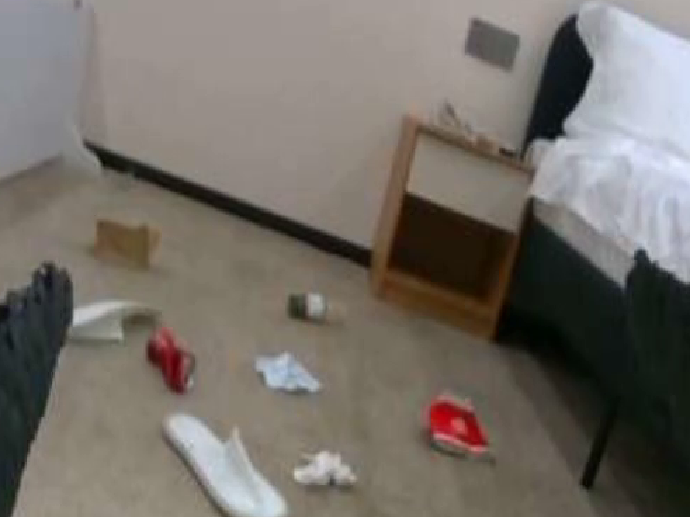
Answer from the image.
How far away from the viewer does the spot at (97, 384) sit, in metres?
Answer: About 1.181 metres.
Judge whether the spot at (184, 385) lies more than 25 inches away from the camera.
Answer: Yep.
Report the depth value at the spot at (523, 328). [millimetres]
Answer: The spot at (523, 328) sits about 2480 millimetres away.
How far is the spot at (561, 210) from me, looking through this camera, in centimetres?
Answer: Approximately 192.1 centimetres.
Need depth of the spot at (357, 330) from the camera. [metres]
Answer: The spot at (357, 330) sits about 1.914 metres away.
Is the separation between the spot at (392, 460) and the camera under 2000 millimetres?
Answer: Yep.
